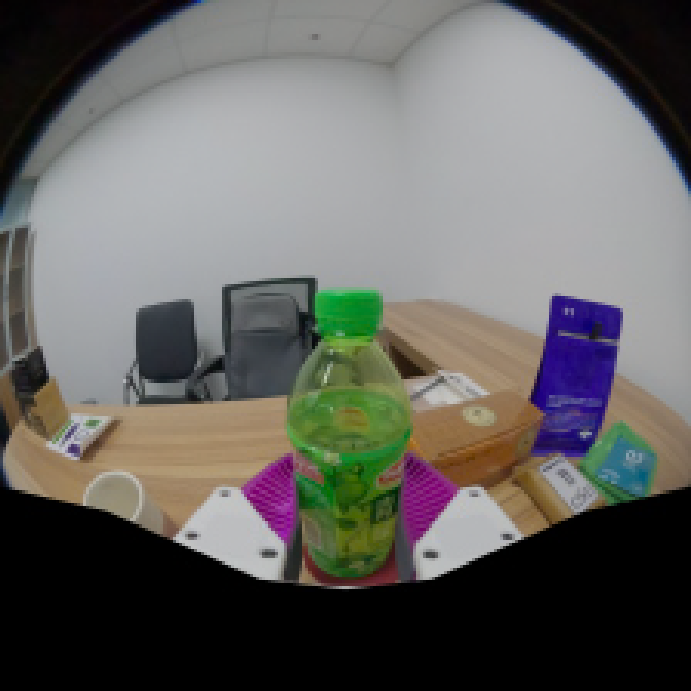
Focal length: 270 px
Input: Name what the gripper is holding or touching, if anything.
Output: A bottle with a bright cap
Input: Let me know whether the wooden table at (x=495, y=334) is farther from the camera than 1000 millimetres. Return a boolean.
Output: False
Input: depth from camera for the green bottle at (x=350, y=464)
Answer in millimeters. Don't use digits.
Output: Eighty-six millimetres.
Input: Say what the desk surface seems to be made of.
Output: Wood or wood laminate
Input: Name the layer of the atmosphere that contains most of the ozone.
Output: Most of the ozone is found in the stratosphere.
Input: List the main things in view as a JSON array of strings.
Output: ["green bottle", "white cup", "purple pouch", "green packet", "brown packet", "brown box", "small white packet", "purple ridged object", "office chairs", "desk", "shelves"]
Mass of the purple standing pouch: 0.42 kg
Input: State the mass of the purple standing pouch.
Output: The purple standing pouch has a mass of 0.42 kg.
